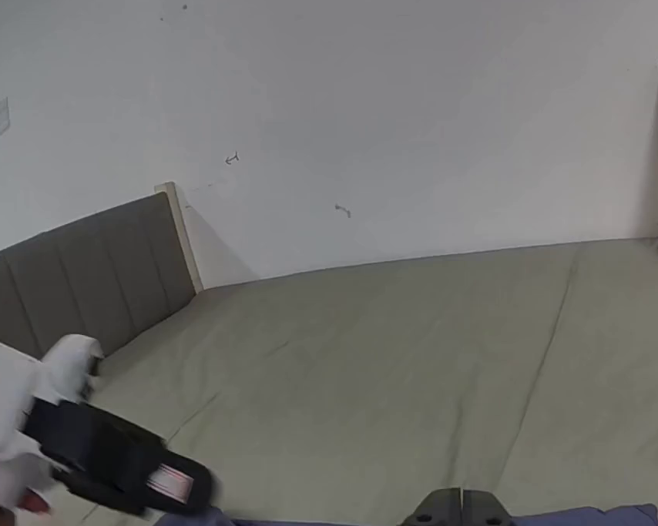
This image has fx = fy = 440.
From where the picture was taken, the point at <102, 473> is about 22.6 cm away.
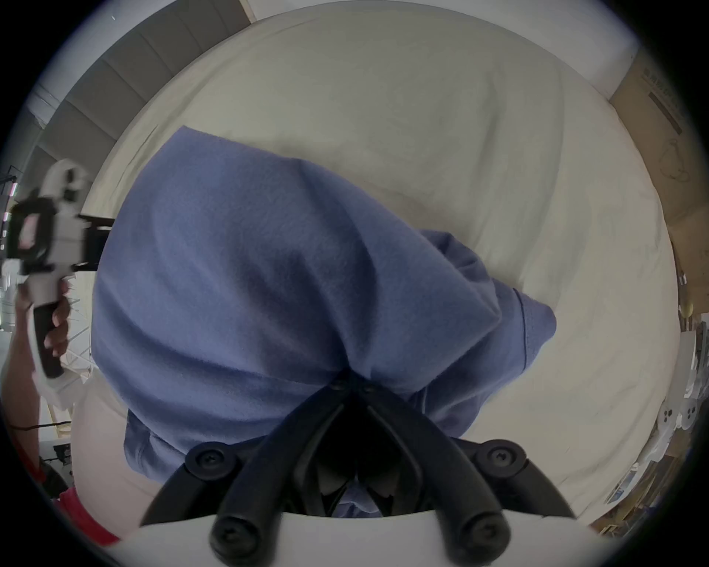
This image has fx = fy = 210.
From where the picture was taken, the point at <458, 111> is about 10.0 cm away.
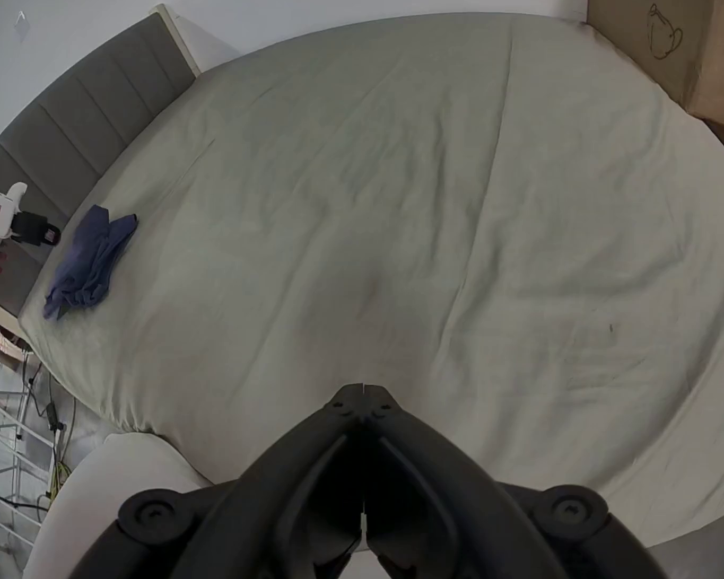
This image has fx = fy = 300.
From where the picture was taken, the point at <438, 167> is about 30.2 cm away.
